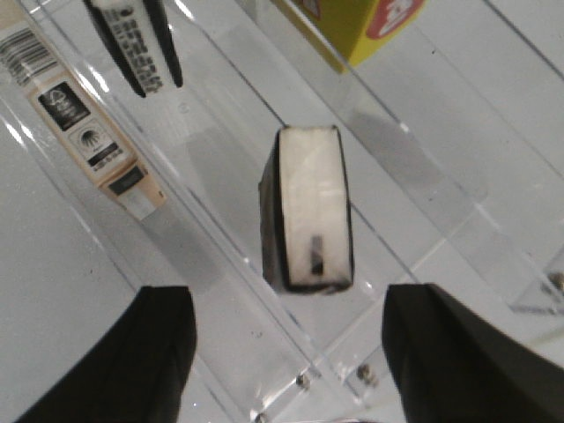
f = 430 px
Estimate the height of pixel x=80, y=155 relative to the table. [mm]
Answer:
89 mm
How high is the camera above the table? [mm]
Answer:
288 mm
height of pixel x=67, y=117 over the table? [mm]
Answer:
90 mm
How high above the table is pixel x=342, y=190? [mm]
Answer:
152 mm
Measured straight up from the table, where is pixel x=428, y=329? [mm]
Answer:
194 mm
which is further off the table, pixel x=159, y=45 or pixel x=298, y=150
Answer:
pixel x=298, y=150
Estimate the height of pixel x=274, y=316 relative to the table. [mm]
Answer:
0 mm
